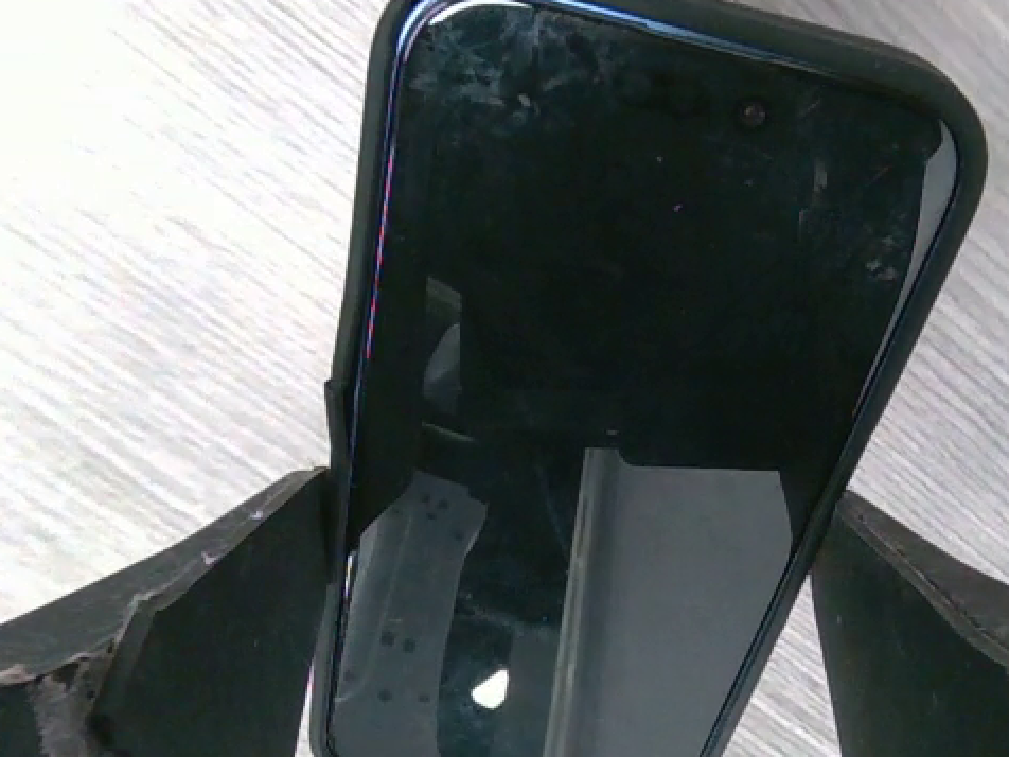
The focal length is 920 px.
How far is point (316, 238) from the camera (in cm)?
19.7
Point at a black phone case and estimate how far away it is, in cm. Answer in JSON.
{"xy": [859, 62], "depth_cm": 10.6}
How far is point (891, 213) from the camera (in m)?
0.113
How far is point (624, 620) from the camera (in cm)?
15.0
